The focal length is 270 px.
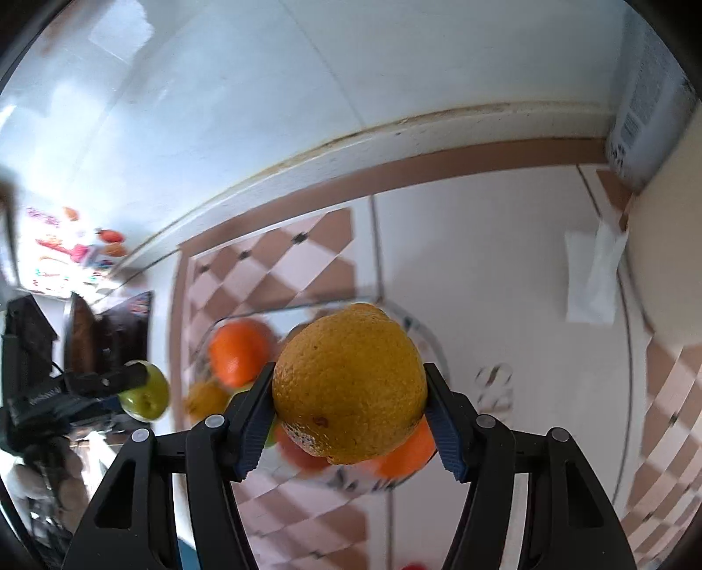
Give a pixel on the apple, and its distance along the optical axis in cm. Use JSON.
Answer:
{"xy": [147, 390], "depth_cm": 18.7}

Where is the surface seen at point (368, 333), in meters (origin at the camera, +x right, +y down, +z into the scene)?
(0.007, 0.012, 0.093)

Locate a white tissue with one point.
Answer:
(590, 274)

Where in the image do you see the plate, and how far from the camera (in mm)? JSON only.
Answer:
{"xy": [432, 347], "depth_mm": 180}

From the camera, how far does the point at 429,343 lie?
0.18 metres

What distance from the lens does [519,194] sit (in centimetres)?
19.9

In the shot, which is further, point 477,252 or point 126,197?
point 126,197

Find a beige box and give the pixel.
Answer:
[667, 263]

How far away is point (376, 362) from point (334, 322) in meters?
0.02

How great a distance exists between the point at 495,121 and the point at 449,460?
27.0 centimetres

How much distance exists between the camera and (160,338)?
14.40 inches

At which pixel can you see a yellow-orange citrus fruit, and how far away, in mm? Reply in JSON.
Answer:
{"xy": [349, 384], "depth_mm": 83}

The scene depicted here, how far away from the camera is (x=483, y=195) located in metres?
0.21

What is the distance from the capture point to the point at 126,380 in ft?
0.54

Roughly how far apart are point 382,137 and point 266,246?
0.17 m

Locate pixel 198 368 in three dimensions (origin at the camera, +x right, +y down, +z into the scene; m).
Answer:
(-0.178, 0.083, 0.276)

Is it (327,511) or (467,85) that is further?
(327,511)

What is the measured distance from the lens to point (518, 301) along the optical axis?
7.32 inches

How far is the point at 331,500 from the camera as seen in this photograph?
208mm

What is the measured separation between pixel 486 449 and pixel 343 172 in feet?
0.91

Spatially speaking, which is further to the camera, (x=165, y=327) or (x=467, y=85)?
(x=165, y=327)

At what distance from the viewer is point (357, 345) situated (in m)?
0.09
